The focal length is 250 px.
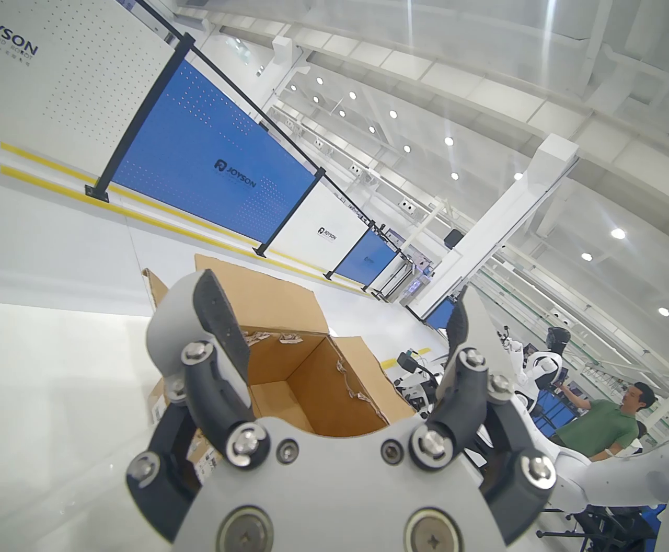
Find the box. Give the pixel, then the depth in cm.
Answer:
(292,365), 57.1 cm

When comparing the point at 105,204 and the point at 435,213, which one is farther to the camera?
the point at 435,213

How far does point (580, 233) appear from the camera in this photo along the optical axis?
6940 mm

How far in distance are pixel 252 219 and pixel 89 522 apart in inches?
96.74

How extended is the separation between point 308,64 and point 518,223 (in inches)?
359.45

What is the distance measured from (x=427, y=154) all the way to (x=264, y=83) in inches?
249.14

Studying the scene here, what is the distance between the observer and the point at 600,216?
242.05 inches

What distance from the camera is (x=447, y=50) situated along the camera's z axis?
6334 mm

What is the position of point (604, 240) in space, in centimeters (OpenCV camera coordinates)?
(737.4, -99.5, 646.3)

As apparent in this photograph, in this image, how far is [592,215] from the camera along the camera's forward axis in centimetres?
630.0

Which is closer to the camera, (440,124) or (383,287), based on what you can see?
(383,287)

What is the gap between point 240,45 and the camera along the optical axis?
794.9cm

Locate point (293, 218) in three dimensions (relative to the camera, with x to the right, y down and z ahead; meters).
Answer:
(-0.517, -0.649, 2.782)

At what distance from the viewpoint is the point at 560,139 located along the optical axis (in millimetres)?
5406

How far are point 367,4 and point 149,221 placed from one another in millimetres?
8745

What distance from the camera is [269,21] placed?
825.0 cm

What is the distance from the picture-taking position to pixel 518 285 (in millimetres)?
8330

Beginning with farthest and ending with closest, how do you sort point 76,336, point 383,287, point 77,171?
point 383,287 > point 77,171 > point 76,336
